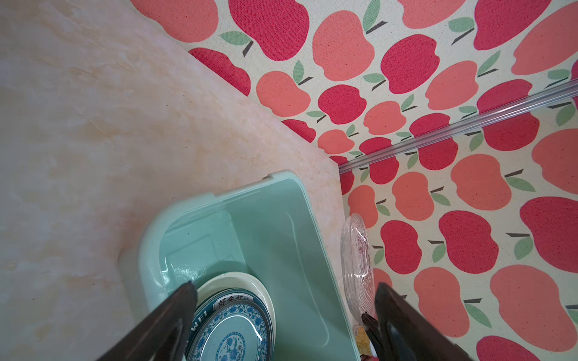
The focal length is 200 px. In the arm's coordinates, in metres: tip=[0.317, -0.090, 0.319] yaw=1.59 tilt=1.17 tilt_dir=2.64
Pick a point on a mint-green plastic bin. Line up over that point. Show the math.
Mint-green plastic bin: at (250, 229)
Spot straight below the gripper: (114, 287)
Error right in the image: about 0.190 m
Error up in the image: about 0.097 m
Image right, in the arm's axes = (cos(yaw), sin(yaw)) = (cos(1.59), sin(1.59)) = (-0.019, 1.000)
Image up, in the arm's axes = (-sin(yaw), cos(yaw)) = (-1.000, -0.019)
Move = error right * image right + error up * image up = 0.190 * (-0.019, 1.000) + 0.097 * (-1.000, -0.019) = (-0.101, 0.188) m
New position = tip + move = (0.317, -0.090) + (-0.101, 0.188) = (0.216, 0.098) m
Length of the move = sqrt((-0.101)^2 + 0.188^2) = 0.213 m
Lined up already (within 0.02 m)? 0.213 >= 0.02, so no
